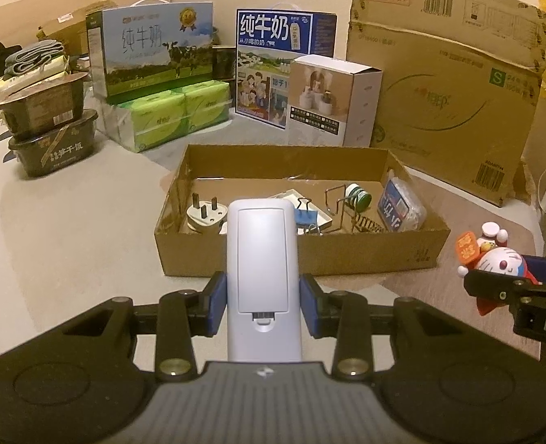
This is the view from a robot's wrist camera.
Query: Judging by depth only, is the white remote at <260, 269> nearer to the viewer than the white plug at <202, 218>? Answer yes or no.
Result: Yes
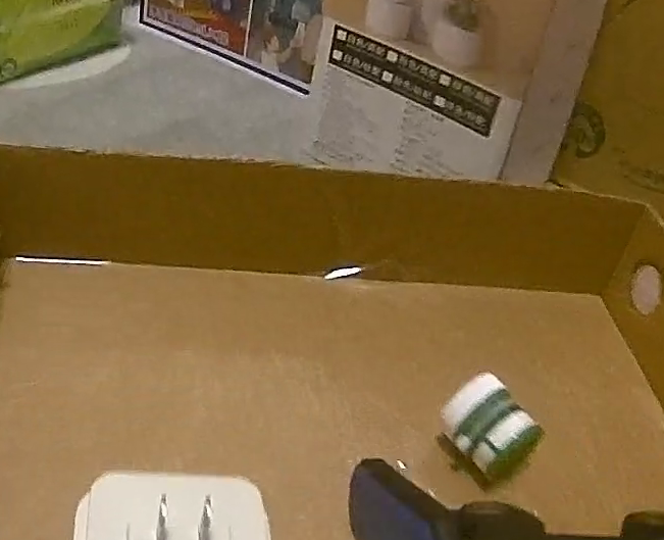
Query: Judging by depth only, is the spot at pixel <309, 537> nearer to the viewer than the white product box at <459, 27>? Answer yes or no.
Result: Yes
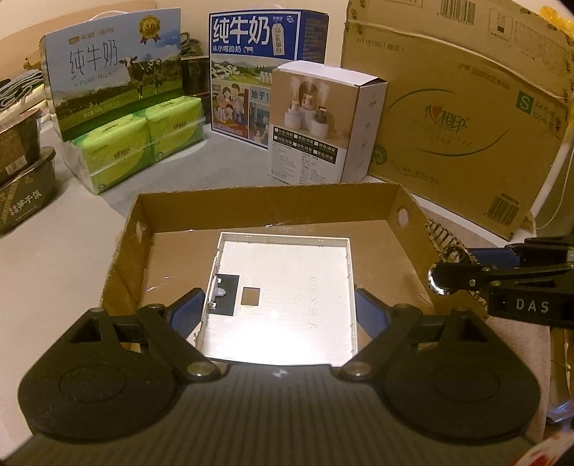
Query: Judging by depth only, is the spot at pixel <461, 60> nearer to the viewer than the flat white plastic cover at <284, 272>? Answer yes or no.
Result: No
